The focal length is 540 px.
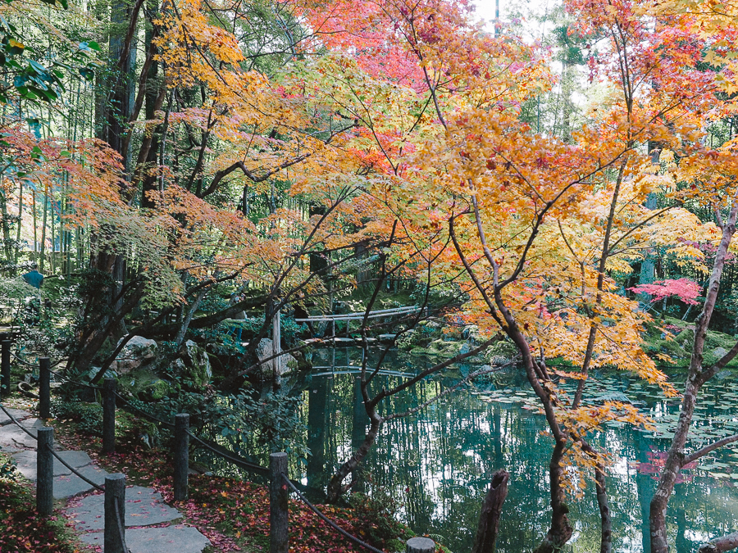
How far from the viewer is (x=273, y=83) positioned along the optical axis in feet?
23.0

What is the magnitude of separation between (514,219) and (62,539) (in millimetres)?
4691

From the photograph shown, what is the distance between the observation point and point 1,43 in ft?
7.56

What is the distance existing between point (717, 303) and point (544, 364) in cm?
1734

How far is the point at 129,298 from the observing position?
25.7 ft

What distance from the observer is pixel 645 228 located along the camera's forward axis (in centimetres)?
634

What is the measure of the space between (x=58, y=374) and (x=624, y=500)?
767 cm

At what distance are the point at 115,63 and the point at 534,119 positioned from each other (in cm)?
1609

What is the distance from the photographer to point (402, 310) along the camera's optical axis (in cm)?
1251

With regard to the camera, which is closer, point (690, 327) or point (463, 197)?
point (463, 197)

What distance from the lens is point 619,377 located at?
14552 millimetres

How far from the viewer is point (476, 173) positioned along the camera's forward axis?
3.83m

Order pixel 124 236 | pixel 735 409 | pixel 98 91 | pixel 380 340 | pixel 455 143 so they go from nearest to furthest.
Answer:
pixel 455 143 → pixel 124 236 → pixel 98 91 → pixel 735 409 → pixel 380 340

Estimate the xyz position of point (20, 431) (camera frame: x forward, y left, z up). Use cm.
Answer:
(637, 420, -187)

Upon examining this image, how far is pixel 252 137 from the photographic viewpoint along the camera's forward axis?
6.89m

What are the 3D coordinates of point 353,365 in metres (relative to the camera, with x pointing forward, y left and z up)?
(14.44, 0.41, -2.40)

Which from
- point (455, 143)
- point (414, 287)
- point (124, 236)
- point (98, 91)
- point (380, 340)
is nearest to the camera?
point (455, 143)

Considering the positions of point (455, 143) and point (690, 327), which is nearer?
point (455, 143)

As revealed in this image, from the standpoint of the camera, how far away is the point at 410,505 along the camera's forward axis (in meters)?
6.92

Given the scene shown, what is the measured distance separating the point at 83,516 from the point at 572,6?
5892 millimetres

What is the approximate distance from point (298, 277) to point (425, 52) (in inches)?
169

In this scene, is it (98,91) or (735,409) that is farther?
(735,409)

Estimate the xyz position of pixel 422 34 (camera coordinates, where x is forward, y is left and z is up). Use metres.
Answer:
(4.65, -0.46, 2.08)
